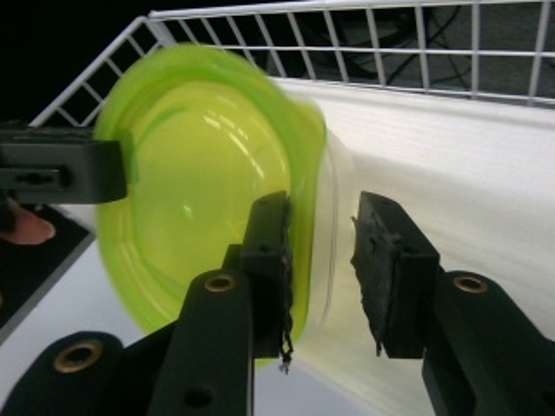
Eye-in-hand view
The point at (x=424, y=177) — depth? Roughly is fine. Maybe 18 cm.
Looking at this photo, would you say the point at (x=78, y=323) is nearer to the camera than the point at (x=113, y=139)? no
Kindly provide the distance between the point at (x=113, y=139) and the point at (x=541, y=302). Roughly is fine. Somewhere around 17 cm.
